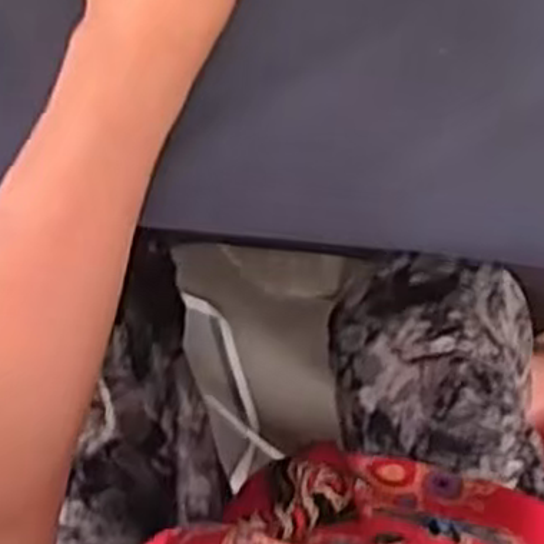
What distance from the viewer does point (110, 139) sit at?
0.410 m

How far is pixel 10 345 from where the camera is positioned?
15.24 inches

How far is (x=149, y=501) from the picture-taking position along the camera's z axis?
533 mm

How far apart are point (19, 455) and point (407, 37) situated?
251mm

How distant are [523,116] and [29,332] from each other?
0.780 feet

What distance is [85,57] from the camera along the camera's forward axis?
42.8 centimetres

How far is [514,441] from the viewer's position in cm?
53.1

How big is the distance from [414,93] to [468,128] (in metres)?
0.029

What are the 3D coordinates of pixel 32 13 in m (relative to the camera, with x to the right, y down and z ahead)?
(-0.109, -0.118, 0.478)

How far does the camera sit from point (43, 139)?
41.4 cm

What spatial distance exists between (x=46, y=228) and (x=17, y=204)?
0.68 inches

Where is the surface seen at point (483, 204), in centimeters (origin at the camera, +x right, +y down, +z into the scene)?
(9.7, -3.1, 45.8)

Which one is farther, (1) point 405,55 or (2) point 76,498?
(2) point 76,498

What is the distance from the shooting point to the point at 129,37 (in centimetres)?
41.8

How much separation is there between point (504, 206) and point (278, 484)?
0.224 meters

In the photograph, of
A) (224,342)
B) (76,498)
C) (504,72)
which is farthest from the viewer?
(224,342)

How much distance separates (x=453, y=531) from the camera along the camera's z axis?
436 millimetres

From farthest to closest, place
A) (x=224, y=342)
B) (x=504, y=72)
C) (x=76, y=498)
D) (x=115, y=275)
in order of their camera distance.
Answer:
(x=224, y=342), (x=76, y=498), (x=504, y=72), (x=115, y=275)

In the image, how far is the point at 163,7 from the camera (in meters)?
0.420

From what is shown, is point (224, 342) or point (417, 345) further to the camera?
point (224, 342)

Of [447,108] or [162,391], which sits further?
[162,391]

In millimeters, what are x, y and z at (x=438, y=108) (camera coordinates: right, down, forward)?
(76, -75, 461)

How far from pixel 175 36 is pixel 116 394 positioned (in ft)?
0.629
